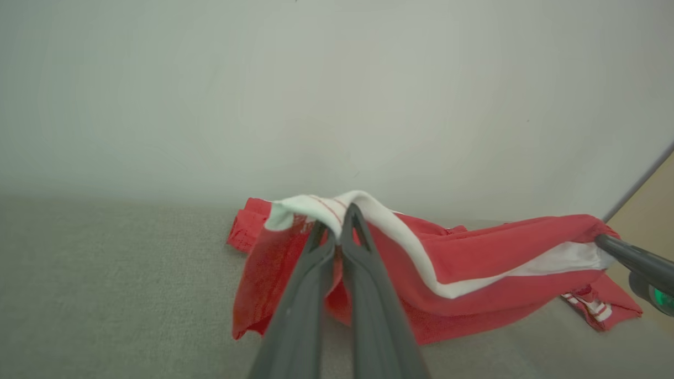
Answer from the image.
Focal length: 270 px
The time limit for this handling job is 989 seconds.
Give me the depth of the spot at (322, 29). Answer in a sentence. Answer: Along the camera's viewing axis, the spot at (322, 29) is 39.5cm out.
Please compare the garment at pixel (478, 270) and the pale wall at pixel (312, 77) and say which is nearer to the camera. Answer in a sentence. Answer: Between the garment at pixel (478, 270) and the pale wall at pixel (312, 77), the one closer to the camera is the garment.
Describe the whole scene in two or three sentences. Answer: A red piece of fabric with white bands lies on a grey surface in front of a pale wall. A dark gripper in the foreground holds part of the fabric, and another dark tool at the right holds its other end.
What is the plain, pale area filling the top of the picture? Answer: A pale wall
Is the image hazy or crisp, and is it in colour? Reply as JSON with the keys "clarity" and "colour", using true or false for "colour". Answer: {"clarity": "hazy", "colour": true}
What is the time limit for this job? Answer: 989 seconds
